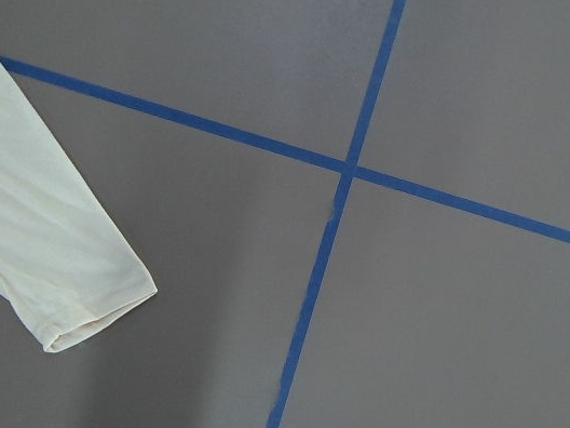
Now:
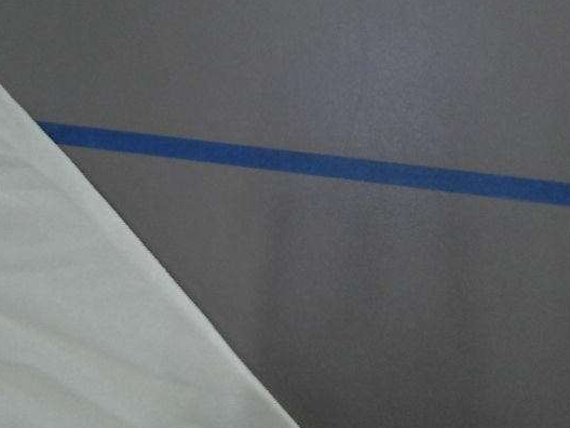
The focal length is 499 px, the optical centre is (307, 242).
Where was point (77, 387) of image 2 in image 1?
[22, 200]
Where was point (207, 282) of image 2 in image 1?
[86, 160]
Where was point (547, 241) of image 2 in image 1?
[250, 165]
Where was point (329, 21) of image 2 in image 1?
[169, 16]
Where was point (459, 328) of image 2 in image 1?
[199, 198]
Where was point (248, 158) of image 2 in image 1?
[113, 97]
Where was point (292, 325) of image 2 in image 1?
[124, 186]
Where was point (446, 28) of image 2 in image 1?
[233, 34]
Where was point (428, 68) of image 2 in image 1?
[217, 59]
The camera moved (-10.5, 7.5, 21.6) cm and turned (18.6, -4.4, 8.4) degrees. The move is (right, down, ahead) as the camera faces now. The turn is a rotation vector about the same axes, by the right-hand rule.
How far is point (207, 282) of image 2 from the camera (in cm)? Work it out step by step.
Match in image 1: (86, 160)
Lens distortion: small
Corrected for the turn = (86, 160) rotated by (-18.6, 4.4, -8.4) degrees = (131, 353)
Shift in x = 131 − 207 = -76 px
Pixels from centre = 131 − 307 = -176 px
Depth = (focal length × move right − pixels from centre × move ahead) ÷ shift = (499 × (-10.5) − (-176) × 21.6) ÷ (-76) = (-5239.5 − (-3801.6)) ÷ (-76) = -1437.9 ÷ (-76) = 18.9 cm
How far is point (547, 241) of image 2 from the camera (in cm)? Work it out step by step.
Match in image 1: (250, 165)
Lens distortion: small
Corrected for the turn = (250, 165) rotated by (-18.6, 4.4, -8.4) degrees = (290, 334)
Shift in x = 290 − 547 = -257 px
Pixels from centre = 290 − 307 = -17 px
Depth = (focal length × move right − pixels from centre × move ahead) ÷ shift = (499 × (-10.5) − (-17) × 21.6) ÷ (-257) = (-5239.5 − (-367.2)) ÷ (-257) = -4872.3 ÷ (-257) = 19.0 cm
